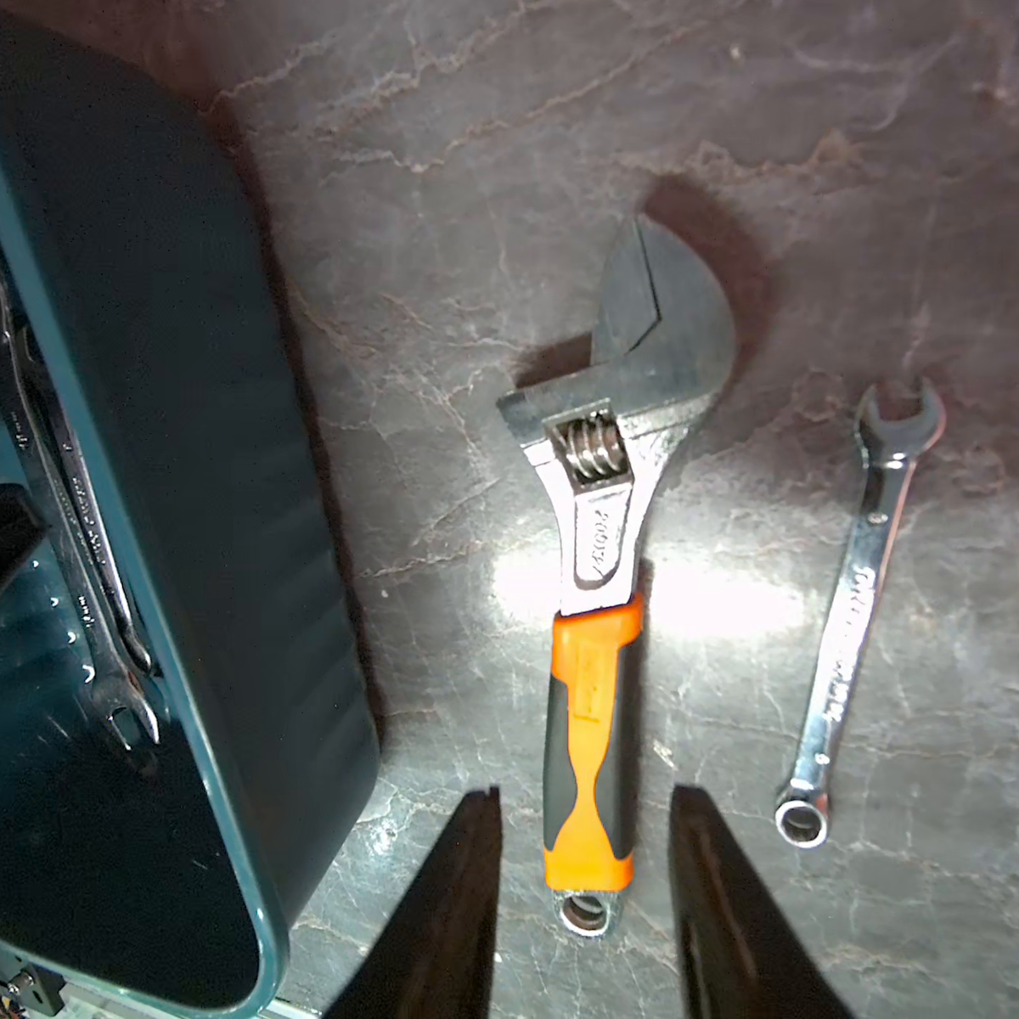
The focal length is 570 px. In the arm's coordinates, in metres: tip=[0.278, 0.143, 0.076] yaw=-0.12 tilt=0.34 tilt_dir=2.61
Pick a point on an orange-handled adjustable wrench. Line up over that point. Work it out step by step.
Orange-handled adjustable wrench: at (593, 565)
Spot straight below the gripper: (658, 620)
Gap right in the picture ≈ -0.015 m
Gap up in the picture ≈ 0.018 m
Picture right, in the arm's axes = (cos(yaw), sin(yaw)) = (cos(-0.12), sin(-0.12)) = (0.993, -0.120)
Picture up, in the arm's axes = (-sin(yaw), cos(yaw)) = (0.120, 0.993)
Move = gap right * picture right + gap up * picture up = -0.015 * (0.993, -0.120) + 0.018 * (0.120, 0.993) = (-0.013, 0.020) m
Goal = tip + move = (0.278, 0.143) + (-0.013, 0.020) = (0.265, 0.163) m
Distance to move = sqrt((-0.013)^2 + 0.020^2) = 0.024 m
Lined up before moving (within 0.02 m)? 0.024 >= 0.02, so no
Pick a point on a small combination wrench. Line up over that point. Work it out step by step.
Small combination wrench: at (855, 609)
Spot straight below the gripper: (658, 620)
Gap right in the picture ≈ 0.048 m
Gap up in the picture ≈ 0.013 m
Picture right, in the arm's axes = (cos(yaw), sin(yaw)) = (cos(-0.12), sin(-0.12)) = (0.993, -0.120)
Picture up, in the arm's axes = (-sin(yaw), cos(yaw)) = (0.120, 0.993)
Move = gap right * picture right + gap up * picture up = 0.048 * (0.993, -0.120) + 0.013 * (0.120, 0.993) = (0.049, 0.007) m
Goal = tip + move = (0.278, 0.143) + (0.049, 0.007) = (0.327, 0.150) m
Distance to move = sqrt(0.049^2 + 0.007^2) = 0.049 m
Lined up before moving (within 0.02 m)? 0.049 >= 0.02, so no
